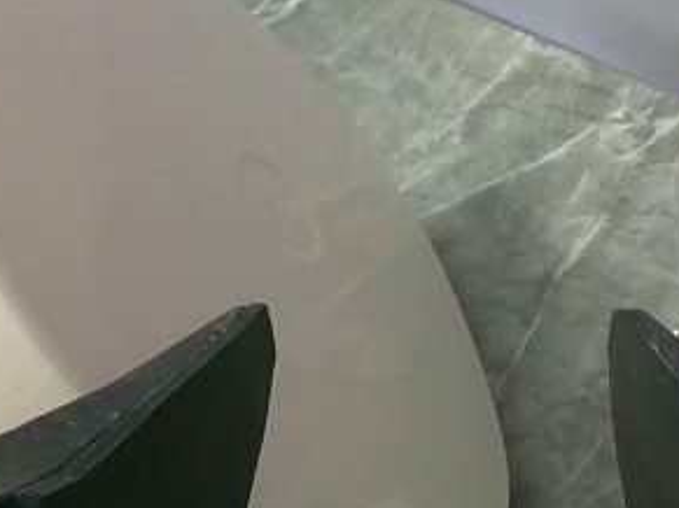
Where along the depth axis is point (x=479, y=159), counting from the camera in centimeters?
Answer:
~42.2 centimetres
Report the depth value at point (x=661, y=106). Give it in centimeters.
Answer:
~36.7 centimetres
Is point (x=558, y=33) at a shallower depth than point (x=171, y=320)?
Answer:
no
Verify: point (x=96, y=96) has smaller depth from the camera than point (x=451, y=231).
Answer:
yes
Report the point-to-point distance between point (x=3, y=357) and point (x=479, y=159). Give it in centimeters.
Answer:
~28.1 centimetres
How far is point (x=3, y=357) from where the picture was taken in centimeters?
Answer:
~17.9 centimetres
